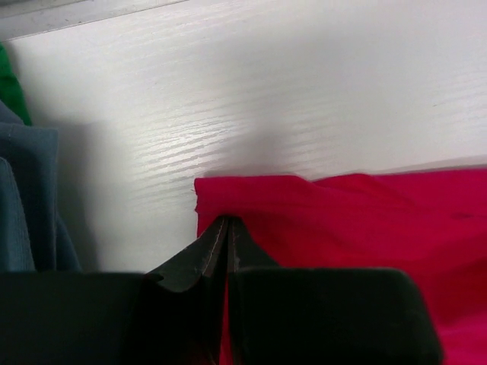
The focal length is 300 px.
To center the gripper on the red cloth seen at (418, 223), go left or right?
Answer: right
If I'm looking through this camera, how far away is the red cloth? Answer in meters.
Answer: 0.133
